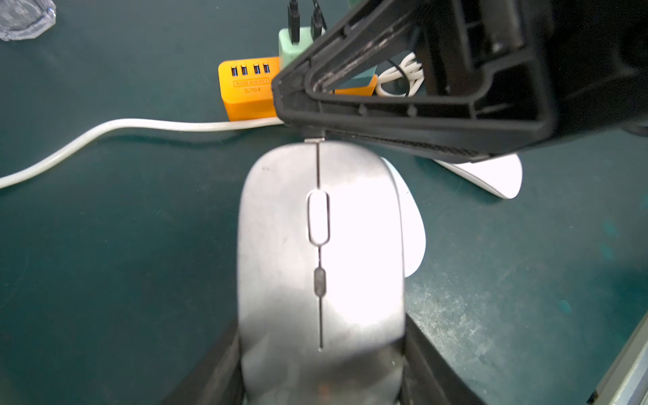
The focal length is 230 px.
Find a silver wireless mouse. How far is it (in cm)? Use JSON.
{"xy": [322, 305], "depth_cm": 7.4}
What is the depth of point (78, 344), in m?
0.16
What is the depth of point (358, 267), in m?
0.08
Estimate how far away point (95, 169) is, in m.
0.20
